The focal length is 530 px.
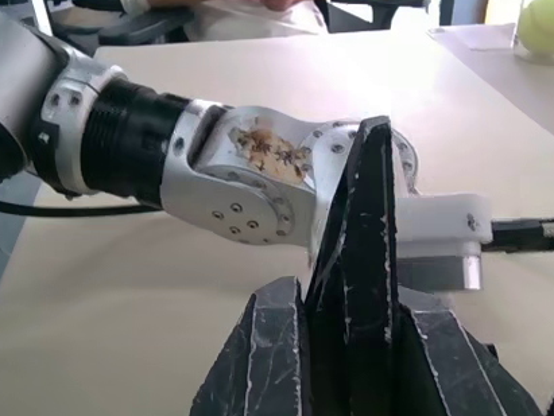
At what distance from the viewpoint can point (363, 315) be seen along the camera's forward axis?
7.3cm

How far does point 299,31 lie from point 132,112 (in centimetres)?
100.2

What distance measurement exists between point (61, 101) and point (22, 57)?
2.7 centimetres

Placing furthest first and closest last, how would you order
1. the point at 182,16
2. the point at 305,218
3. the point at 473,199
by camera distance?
the point at 182,16 > the point at 305,218 > the point at 473,199

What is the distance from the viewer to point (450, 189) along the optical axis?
0.350m

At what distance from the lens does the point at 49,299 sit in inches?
10.78

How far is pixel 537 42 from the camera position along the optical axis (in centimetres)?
54.5

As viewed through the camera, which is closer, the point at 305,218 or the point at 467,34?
the point at 305,218

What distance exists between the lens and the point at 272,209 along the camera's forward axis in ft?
0.751

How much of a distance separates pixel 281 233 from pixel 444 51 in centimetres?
43.8

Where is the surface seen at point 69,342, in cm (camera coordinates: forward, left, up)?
(25.0, 9.8, -6.4)

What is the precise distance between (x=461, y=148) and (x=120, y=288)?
0.268 m

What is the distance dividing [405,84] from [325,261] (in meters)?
0.452

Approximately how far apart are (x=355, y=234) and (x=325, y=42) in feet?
1.866

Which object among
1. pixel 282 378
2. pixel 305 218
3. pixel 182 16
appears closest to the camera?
pixel 282 378

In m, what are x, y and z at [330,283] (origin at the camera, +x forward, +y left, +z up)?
(0.081, -0.009, -0.012)

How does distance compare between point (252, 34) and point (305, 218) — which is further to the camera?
point (252, 34)

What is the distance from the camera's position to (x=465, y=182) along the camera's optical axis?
0.357m

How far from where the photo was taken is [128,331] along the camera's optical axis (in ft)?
0.838

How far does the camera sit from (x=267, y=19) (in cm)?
115.3

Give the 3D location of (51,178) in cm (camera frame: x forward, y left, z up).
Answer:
(25.3, 10.6, 1.4)

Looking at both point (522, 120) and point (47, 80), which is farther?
point (522, 120)

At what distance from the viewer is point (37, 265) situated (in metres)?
0.295
